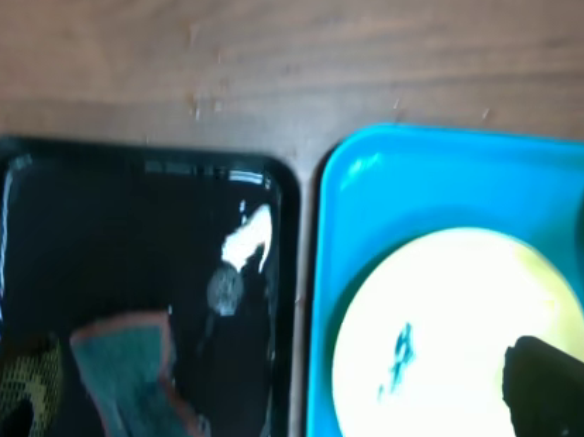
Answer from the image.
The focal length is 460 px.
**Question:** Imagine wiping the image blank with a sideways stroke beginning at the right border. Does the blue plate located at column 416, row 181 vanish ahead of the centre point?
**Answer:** yes

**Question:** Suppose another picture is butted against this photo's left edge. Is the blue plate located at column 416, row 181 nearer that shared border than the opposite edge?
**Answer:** no

